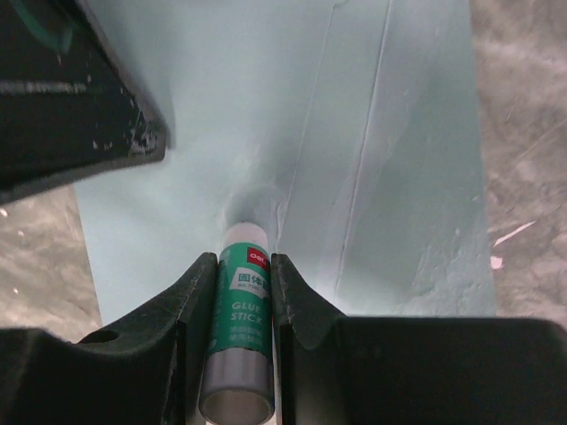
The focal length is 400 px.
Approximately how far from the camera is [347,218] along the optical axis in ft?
0.533

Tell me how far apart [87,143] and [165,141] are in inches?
1.35

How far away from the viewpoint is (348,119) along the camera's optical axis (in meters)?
0.141

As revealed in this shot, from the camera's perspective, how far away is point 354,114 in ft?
0.461

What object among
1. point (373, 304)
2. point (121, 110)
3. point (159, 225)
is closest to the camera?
point (121, 110)

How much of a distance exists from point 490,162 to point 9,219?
19.4 centimetres

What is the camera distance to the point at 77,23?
0.096 m

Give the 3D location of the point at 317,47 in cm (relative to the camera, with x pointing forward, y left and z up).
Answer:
(12.9, -1.1, 5.3)

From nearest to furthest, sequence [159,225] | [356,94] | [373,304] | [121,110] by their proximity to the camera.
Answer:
[121,110] → [356,94] → [159,225] → [373,304]

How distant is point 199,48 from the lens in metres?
0.128

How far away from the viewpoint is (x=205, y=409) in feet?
0.334

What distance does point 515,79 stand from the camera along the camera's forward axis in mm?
136

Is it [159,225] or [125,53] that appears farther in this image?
[159,225]

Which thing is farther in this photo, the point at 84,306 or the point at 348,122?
the point at 84,306

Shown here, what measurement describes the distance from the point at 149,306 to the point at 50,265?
0.113 metres

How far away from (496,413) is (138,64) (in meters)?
0.135

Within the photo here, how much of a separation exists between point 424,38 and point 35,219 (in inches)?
6.46

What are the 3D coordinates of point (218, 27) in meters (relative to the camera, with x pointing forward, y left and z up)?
(0.125, 0.021, 0.059)

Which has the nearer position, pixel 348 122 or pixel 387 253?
pixel 348 122

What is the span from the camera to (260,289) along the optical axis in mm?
130

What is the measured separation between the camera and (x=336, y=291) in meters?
0.183

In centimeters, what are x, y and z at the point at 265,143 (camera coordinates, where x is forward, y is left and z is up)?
(14.5, 0.7, 2.5)
